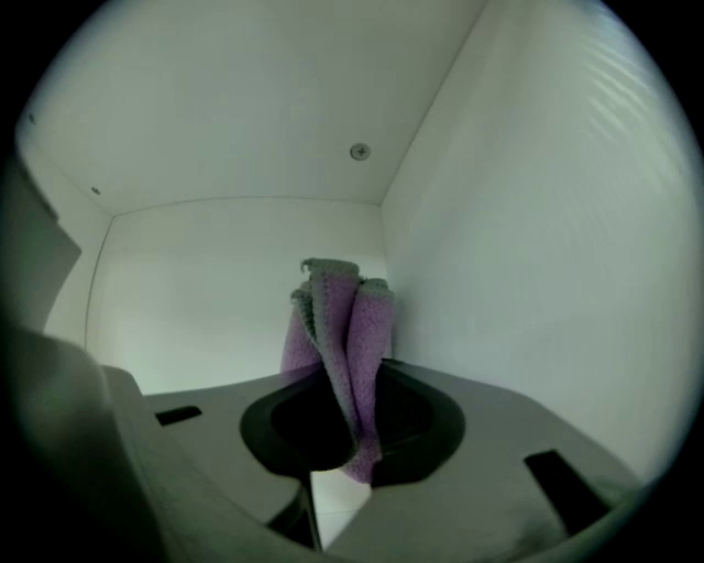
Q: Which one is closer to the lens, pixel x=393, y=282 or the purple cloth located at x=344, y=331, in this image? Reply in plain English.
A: Between pixel x=393, y=282 and the purple cloth located at x=344, y=331, the one more in the foreground is the purple cloth located at x=344, y=331.
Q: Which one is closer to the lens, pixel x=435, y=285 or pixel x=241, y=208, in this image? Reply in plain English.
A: Between pixel x=435, y=285 and pixel x=241, y=208, the one more in the foreground is pixel x=435, y=285.
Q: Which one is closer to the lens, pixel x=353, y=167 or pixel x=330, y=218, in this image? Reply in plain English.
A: Between pixel x=353, y=167 and pixel x=330, y=218, the one more in the foreground is pixel x=353, y=167.
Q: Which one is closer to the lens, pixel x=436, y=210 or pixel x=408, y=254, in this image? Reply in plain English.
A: Between pixel x=436, y=210 and pixel x=408, y=254, the one more in the foreground is pixel x=436, y=210.
